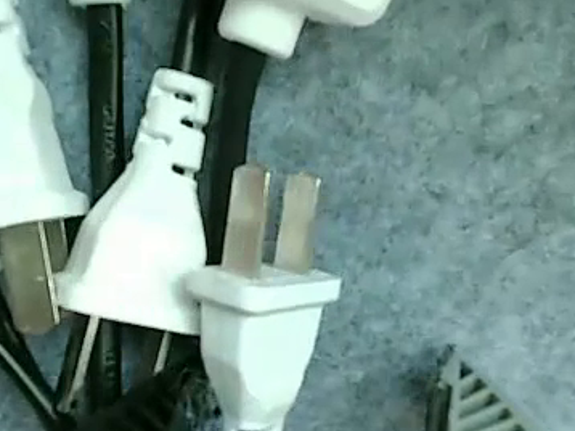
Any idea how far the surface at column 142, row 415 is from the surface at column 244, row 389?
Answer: 1.8 centimeters.
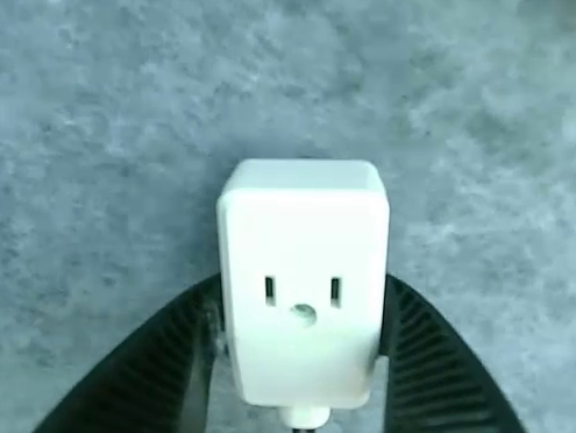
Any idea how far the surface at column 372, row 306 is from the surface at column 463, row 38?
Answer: 6.3 centimeters.
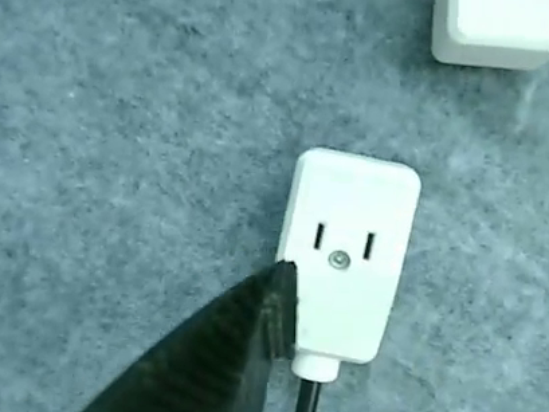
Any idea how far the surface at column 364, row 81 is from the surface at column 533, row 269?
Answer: 6.8 centimeters.
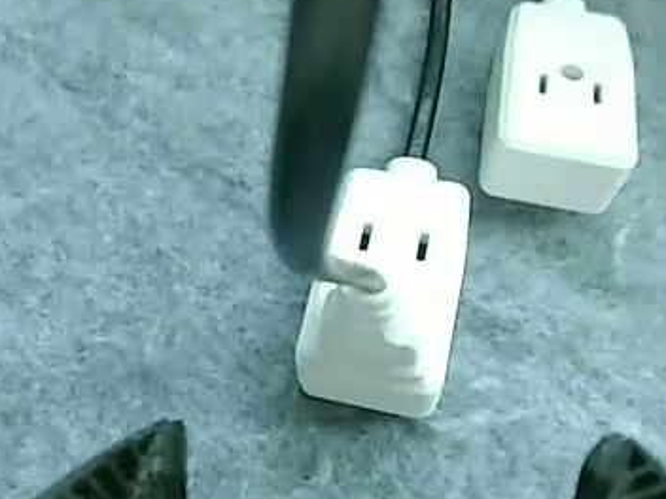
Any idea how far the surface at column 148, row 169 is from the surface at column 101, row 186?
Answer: 1.2 centimeters.
